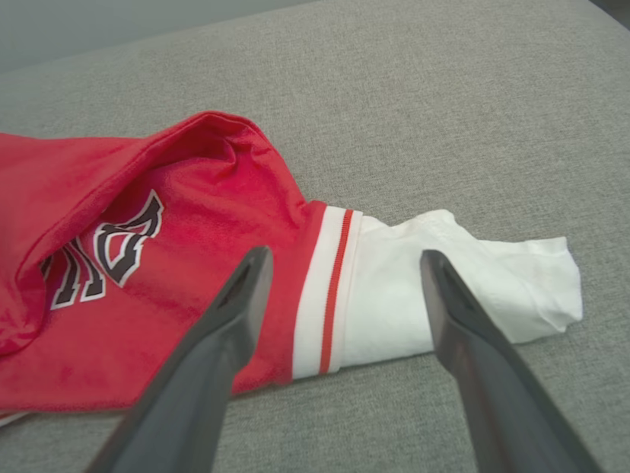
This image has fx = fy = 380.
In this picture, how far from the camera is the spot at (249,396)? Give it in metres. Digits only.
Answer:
0.157
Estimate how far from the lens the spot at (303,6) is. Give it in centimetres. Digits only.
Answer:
35.5
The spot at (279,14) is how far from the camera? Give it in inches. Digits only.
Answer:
13.8
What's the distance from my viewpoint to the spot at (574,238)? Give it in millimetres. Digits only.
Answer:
171
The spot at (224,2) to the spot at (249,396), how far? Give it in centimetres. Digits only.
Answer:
55.1
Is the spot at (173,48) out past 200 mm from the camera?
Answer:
Yes.
